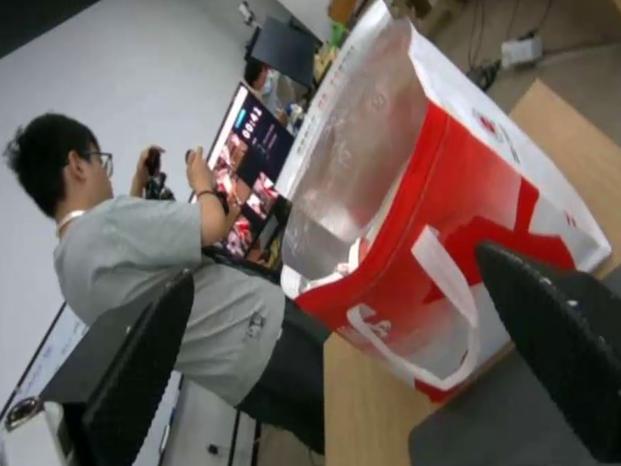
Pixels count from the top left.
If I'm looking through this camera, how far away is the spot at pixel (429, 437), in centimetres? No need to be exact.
Close to 53 cm.
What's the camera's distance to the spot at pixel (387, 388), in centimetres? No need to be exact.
Around 66 cm.
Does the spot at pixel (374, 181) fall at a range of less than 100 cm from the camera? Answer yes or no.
yes
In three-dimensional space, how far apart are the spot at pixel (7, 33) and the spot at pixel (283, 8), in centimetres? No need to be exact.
~341 cm
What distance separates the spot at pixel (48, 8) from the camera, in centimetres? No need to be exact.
That's 341 cm.
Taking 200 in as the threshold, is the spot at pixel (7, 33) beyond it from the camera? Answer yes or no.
no
